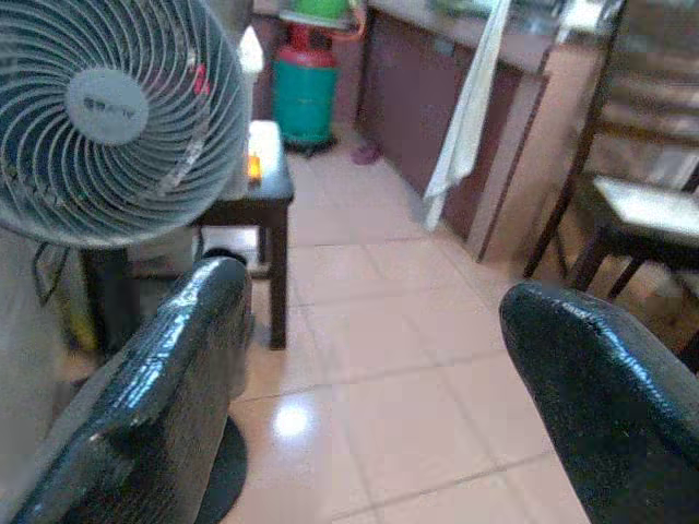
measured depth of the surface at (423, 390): 1.028 m
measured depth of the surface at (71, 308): 0.900 m
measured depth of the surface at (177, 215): 0.419 m
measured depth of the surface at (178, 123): 0.397 m
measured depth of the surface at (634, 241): 0.929 m
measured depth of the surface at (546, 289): 0.088 m
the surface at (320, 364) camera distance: 1.053 m
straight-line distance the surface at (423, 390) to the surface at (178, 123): 0.822 m
